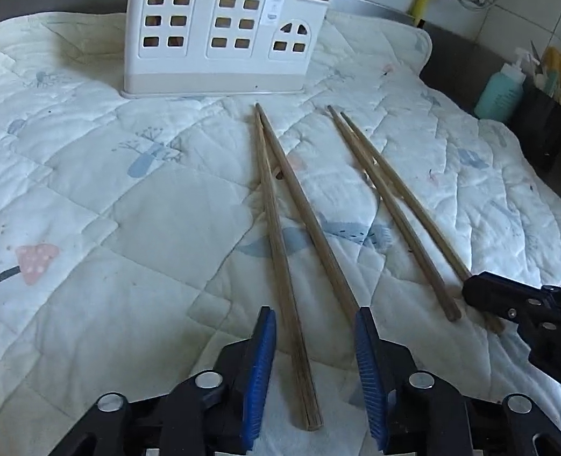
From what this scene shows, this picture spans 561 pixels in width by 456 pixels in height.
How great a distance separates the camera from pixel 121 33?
0.313 meters

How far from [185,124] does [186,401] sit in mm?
221

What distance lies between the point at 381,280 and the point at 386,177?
0.106 metres

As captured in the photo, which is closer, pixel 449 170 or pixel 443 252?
pixel 443 252

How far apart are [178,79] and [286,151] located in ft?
0.427

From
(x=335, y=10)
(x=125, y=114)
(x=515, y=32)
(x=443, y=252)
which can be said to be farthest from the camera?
(x=515, y=32)

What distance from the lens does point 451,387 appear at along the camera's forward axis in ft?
0.223

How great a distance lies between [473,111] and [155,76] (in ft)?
1.779

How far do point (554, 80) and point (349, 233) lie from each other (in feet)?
1.766

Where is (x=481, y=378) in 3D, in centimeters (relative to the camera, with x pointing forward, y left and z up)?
(13.4, -10.1, -7.8)

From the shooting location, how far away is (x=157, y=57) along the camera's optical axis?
9.91 inches

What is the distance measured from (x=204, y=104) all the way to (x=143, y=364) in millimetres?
229

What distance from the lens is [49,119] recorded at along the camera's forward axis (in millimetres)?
220

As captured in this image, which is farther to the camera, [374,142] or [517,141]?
[517,141]

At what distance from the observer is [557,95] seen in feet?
1.321

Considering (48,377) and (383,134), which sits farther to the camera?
(383,134)

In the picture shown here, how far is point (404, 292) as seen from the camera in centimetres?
16.9

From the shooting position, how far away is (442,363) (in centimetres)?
13.9

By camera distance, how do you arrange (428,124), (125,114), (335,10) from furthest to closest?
(335,10) → (428,124) → (125,114)

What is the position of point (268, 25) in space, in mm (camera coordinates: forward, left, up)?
(265, 15, 186)

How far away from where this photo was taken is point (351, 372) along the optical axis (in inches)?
5.15

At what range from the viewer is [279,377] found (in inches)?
4.88

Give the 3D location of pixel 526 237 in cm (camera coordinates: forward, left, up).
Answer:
(23.6, -21.7, -0.7)
